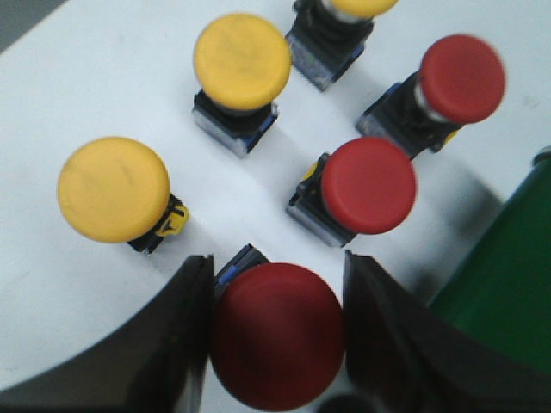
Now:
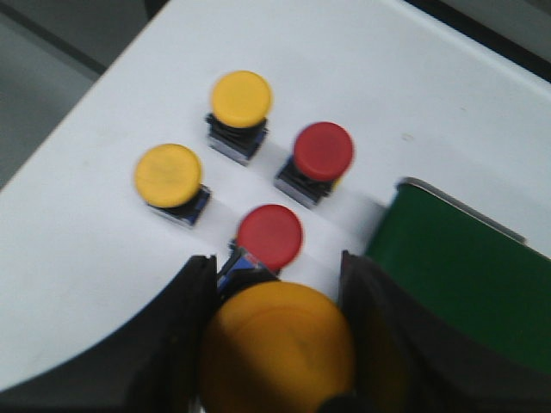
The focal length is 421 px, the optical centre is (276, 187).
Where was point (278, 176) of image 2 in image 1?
[367, 112]
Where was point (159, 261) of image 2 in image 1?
[191, 188]
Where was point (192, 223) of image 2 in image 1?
[247, 149]
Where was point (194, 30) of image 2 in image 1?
out of view
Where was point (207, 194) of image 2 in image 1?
[275, 116]
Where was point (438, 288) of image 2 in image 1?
out of view
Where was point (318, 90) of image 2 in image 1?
[433, 16]
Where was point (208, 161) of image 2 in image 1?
hidden
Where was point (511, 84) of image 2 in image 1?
out of view
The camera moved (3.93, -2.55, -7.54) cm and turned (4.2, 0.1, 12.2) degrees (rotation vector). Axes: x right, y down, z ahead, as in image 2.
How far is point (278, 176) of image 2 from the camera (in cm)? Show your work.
Same point in image 1: (367, 112)
Lens distortion: small
Without the rotation = (367, 112) rotated by (-4.2, -0.1, -12.2) degrees = (351, 126)
Parallax in x = 351 − 278 = 73 px
Pixels from centre = 351 − 276 = 75 px
Depth = (focal length × move right − pixels from centre × move ahead) ÷ parallax = (421 × 3.93 − 75 × (-7.54)) ÷ 73 = (1654.53 − (-565.5)) ÷ 73 = 2220.03 ÷ 73 = 30.4 cm
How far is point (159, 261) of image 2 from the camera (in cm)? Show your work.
Same point in image 1: (191, 188)
Lens distortion: small
Without the rotation = (191, 188) rotated by (-4.2, -0.1, -12.2) degrees = (195, 237)
Parallax in x = 195 − 159 = 36 px
Pixels from centre = 195 − 276 = -81 px
Depth = (focal length × move right − pixels from centre × move ahead) ÷ parallax = (421 × 3.93 − (-81) × (-7.54)) ÷ 36 = (1654.53 − 610.74) ÷ 36 = 1043.79 ÷ 36 = 29.0 cm
